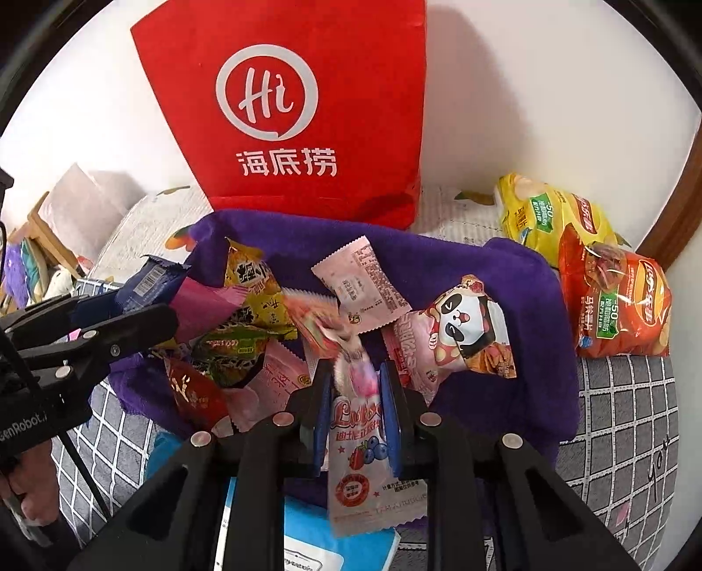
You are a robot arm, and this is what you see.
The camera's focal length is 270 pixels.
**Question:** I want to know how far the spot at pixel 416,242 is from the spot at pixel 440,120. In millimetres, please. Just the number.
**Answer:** 165

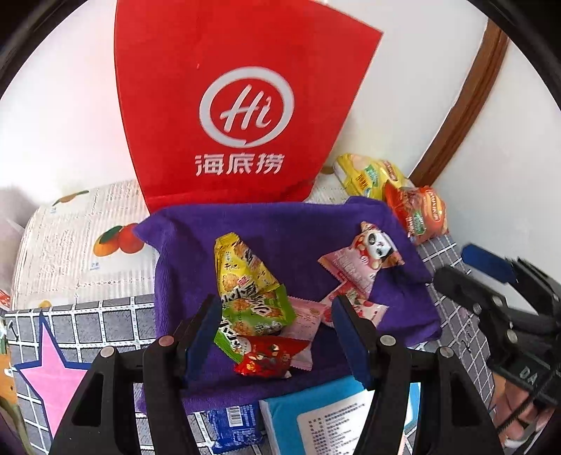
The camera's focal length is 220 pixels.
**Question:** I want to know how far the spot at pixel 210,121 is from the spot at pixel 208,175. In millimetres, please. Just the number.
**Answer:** 67

